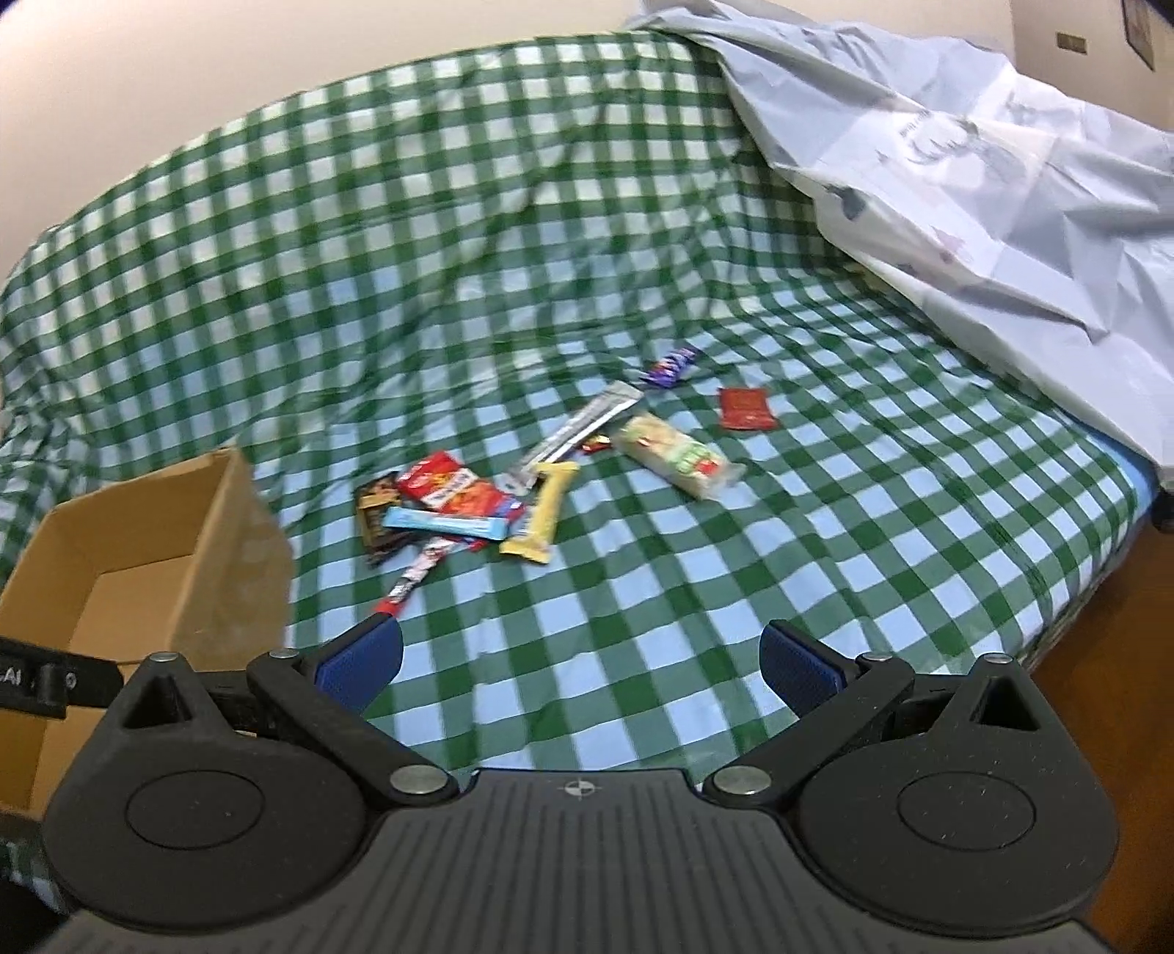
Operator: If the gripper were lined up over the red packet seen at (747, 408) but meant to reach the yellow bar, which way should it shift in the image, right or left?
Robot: left
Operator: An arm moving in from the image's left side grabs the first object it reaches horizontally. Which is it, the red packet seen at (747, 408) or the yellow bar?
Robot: the yellow bar
